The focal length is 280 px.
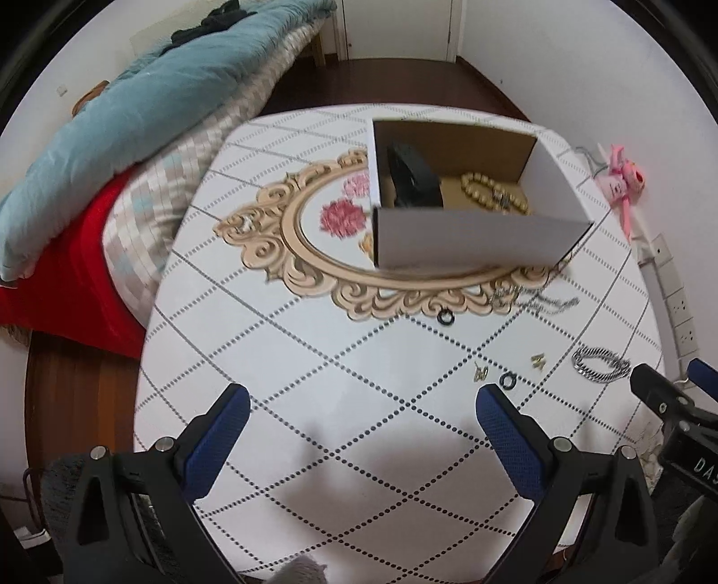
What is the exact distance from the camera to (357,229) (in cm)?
24.0

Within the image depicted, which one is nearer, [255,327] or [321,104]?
[255,327]

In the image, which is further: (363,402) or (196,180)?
(196,180)

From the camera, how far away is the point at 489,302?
0.21 meters

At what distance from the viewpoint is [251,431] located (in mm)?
175

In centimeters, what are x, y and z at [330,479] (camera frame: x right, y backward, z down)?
(-2.1, -16.1, 11.8)

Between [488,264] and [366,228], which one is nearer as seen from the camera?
[488,264]

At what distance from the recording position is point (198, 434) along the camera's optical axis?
7.0cm

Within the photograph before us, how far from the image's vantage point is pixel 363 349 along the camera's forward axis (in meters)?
0.20

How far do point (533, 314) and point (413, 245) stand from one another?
0.12 metres

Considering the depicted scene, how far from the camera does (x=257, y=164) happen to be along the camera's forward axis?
0.955ft

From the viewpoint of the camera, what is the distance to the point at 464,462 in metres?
0.16

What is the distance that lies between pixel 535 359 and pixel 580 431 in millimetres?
80

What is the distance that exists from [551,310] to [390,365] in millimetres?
151

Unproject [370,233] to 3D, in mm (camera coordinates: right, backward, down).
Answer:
(8, -237, -63)

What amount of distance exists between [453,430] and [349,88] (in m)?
1.69

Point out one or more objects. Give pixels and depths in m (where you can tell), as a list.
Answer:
- gold bead bracelet (493, 191)
- white cardboard box (471, 237): 0.183 m
- thick silver chain (601, 364)
- thin silver chain (533, 301)

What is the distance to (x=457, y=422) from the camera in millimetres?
172
